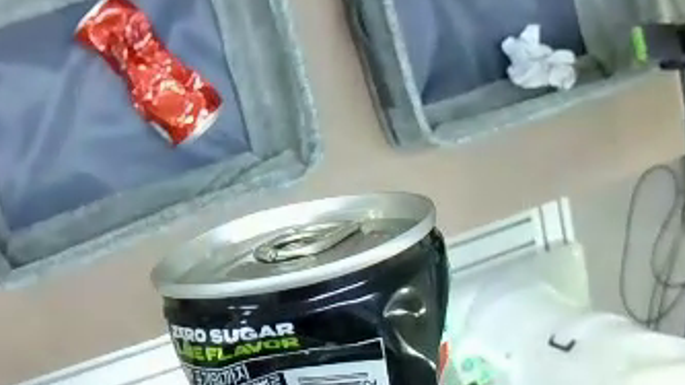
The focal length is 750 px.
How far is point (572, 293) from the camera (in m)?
0.894
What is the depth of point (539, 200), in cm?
72.5
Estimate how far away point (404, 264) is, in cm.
11.4
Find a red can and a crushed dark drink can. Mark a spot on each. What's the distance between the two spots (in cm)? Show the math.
Red can: at (179, 103), depth ≈ 55.3 cm
Crushed dark drink can: at (303, 309), depth ≈ 11.0 cm
Offset in the image plane ≈ 15.3 cm
Depth offset = 55.3 - 11.0 = 44.3 cm
Total distance = sqrt(offset in the image plane^2 + depth offset^2) = sqrt(15.3^2 + 44.3^2) = 46.9 cm
